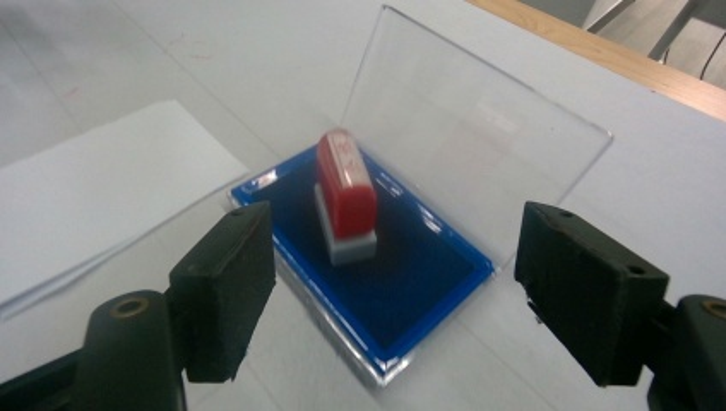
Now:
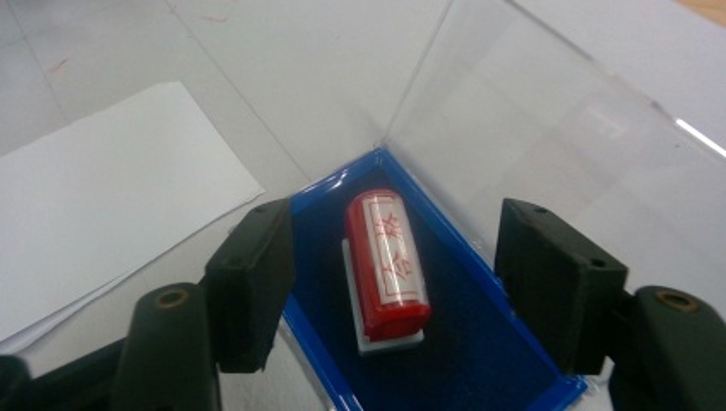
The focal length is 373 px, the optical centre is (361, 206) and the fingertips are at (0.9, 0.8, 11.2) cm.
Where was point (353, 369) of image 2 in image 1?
[329, 278]
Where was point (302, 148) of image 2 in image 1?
[276, 141]
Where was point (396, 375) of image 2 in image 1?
[361, 280]
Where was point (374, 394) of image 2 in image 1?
[348, 296]
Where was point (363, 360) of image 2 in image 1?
[337, 272]
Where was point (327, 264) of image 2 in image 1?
[304, 205]
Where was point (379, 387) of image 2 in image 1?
[350, 289]
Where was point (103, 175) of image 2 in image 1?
[115, 168]
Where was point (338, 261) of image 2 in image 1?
[312, 202]
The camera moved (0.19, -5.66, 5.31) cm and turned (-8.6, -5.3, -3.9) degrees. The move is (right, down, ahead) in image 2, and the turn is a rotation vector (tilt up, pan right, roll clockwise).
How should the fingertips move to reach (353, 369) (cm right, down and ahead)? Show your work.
Same point in image 1: (329, 278)
Lens distortion: small
With the camera's turn undone = (329, 278) rotated by (8.6, 5.3, 3.9) degrees = (361, 220)
Disparity in y = 220 - 369 = -149 px
Pixels from centre = 220 - 206 = 14 px
Depth = (focal length * move down - pixels from centre * move ahead) / disparity = (373 * (-5.66) - 14 * 5.31) / (-149) = (-2111.18 - 74.34) / (-149) = -2185.52 / (-149) = 14.7 cm
Right of the camera = (x - centre x) * depth / focal length = (353 - 361) * 14.7 / 373 = -0.3 cm
Down from the camera = (y - centre y) * depth / focal length = (369 - 206) * 14.7 / 373 = 6.4 cm
From the fingertips = (right, down, depth) - fingertips = (-0.3, 6.4, 14.7) - (0.9, 0.8, 11.2) = (-1.2, 5.6, 3.5) cm
Is that point where the fingertips would close? no
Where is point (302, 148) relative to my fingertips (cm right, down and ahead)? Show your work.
Same point in image 1: (276, 141)
Lens distortion: small
With the camera's turn undone = (276, 141) rotated by (8.6, 5.3, 3.9) degrees = (316, 78)
Disparity in y = 78 - 148 = -70 px
Pixels from centre = 78 - 206 = -128 px
Depth = (focal length * move down - pixels from centre * move ahead) / disparity = (373 * (-5.66) - (-128) * 5.31) / (-70) = (-2111.18 - (-679.68)) / (-70) = -1431.5 / (-70) = 20.4 cm
Right of the camera = (x - centre x) * depth / focal length = (302 - 361) * 20.4 / 373 = -3.2 cm
Down from the camera = (y - centre y) * depth / focal length = (148 - 206) * 20.4 / 373 = -3.2 cm
From the fingertips = (right, down, depth) - fingertips = (-3.2, -3.2, 20.4) - (0.9, 0.8, 11.2) = (-4.1, -4.0, 9.2) cm
Is that point where the fingertips would close? no
